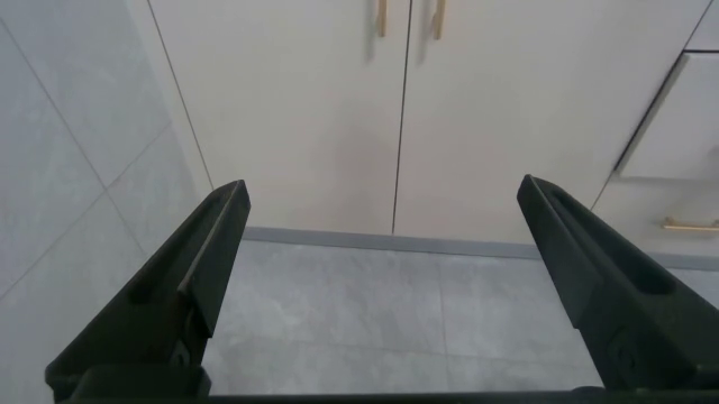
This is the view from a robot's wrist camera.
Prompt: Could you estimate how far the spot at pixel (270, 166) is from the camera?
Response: I'd estimate 77.2 cm.

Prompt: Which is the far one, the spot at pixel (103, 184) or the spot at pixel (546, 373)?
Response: The spot at pixel (546, 373) is the farther one.

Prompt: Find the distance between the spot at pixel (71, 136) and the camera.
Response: 46.7 cm.

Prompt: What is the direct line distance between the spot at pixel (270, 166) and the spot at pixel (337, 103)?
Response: Around 21.4 cm, point to point.

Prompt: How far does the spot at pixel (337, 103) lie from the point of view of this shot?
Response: Roughly 65.7 cm.

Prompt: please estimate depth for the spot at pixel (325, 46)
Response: 58.7 cm or so.

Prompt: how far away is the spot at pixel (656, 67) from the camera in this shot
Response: It's about 56.4 cm away.

